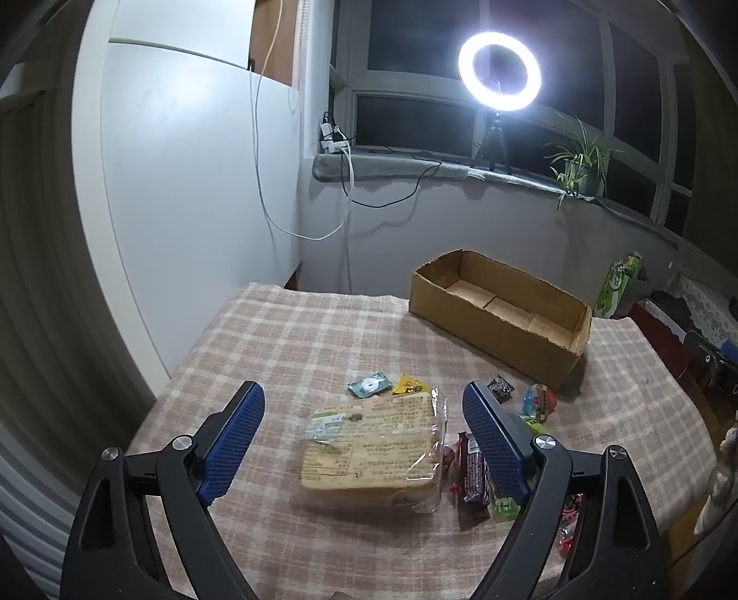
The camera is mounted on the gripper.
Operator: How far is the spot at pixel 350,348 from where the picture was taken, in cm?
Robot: 35.4 cm
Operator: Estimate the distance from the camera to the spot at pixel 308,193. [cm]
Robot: 76.1 cm
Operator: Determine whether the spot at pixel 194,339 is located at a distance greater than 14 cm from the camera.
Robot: yes
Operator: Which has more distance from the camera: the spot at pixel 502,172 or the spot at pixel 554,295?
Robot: the spot at pixel 502,172
